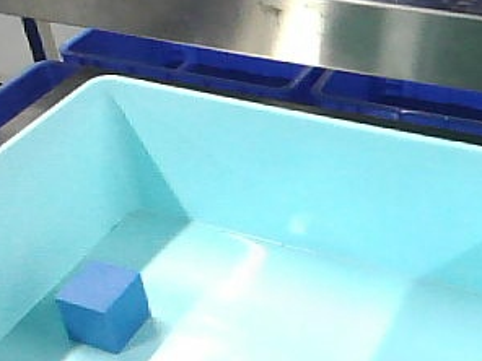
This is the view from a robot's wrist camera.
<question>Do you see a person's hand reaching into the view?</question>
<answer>No, there's no hand.</answer>
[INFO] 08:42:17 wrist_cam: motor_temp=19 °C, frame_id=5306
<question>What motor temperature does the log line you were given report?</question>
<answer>The log line reports a motor temperature of 19 °C.</answer>
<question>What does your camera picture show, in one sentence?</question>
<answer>It shows a blue block sitting in a pale turquoise container, with darker blue bins and a metal surface behind it.</answer>
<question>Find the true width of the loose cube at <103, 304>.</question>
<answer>I'd put it at 5.2 cm.</answer>
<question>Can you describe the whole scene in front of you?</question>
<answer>I'm looking down into a light turquoise bin with sloping sides, with a blue cube resting near its lower left corner. Behind the bin are several dark blue trays or bins, and a shiny metal bar or surface runs across the top of the view.</answer>
